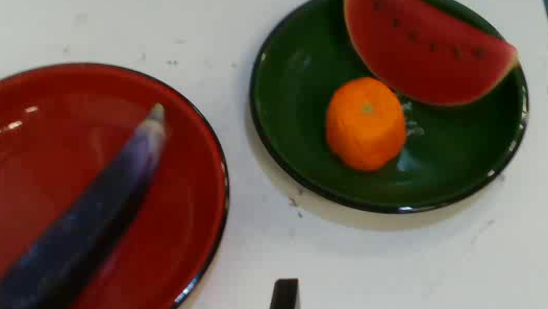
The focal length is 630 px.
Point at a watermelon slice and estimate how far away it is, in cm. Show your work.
Location: (425, 34)
Endpoints: (345, 12), (494, 88)
Span in the image = √((494 − 345)² + (88 − 12)²) = 167 px
True span ≈ 13.4 cm
Depth = focal length × true span ÷ span in the image = 630 × 13.4 ÷ 167 = 50.6 cm
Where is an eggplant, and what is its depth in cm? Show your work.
Location: (82, 229)
Endpoints: (66, 211), (111, 252)
Span in the image = √((111 − 66)² + (252 − 211)²) = 61 px
True span ≈ 4.2 cm
Depth = focal length × true span ÷ span in the image = 630 × 4.2 ÷ 61 = 43.4 cm
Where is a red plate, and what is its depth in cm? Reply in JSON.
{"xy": [187, 250], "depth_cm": 46.4}
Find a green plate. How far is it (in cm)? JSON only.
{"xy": [291, 113], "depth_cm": 51.7}
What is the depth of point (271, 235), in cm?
47.7
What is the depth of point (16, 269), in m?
0.414
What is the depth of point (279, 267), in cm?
46.4
